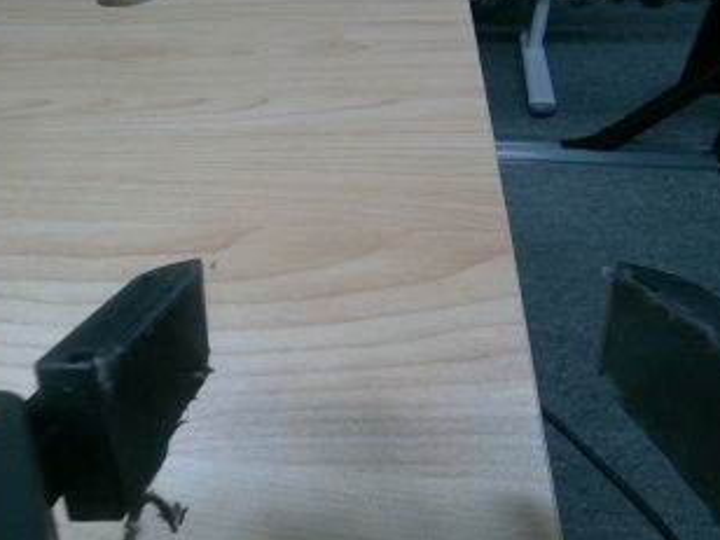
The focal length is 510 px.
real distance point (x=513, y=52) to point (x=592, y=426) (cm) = 133.4
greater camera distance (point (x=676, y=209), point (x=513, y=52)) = point (x=513, y=52)
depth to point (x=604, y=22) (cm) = 185.4
